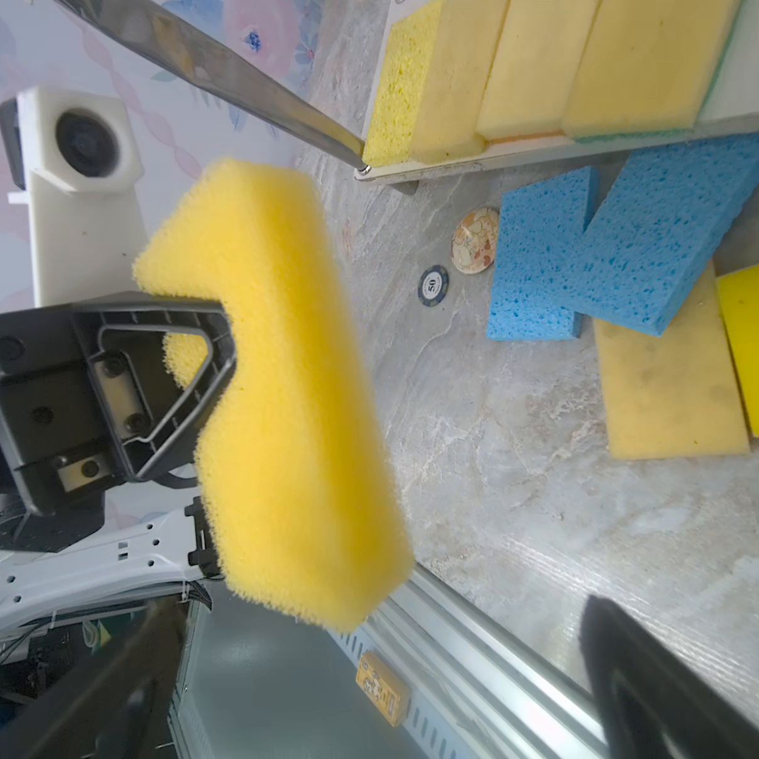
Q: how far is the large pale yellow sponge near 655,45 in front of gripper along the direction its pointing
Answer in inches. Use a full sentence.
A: For the fingertips to be even with the large pale yellow sponge near 655,45, the arm must advance 8.1 in.
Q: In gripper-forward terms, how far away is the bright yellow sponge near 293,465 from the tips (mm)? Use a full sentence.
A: Moving straight along its axis, the tool tip reaches the level of the bright yellow sponge near 293,465 after 34 mm.
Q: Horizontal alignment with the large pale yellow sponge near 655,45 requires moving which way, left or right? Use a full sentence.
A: From the hand's current position, the large pale yellow sponge near 655,45 is to the right.
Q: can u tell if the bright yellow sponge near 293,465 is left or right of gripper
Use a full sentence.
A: For alignment with the bright yellow sponge near 293,465, the direction of travel is left.
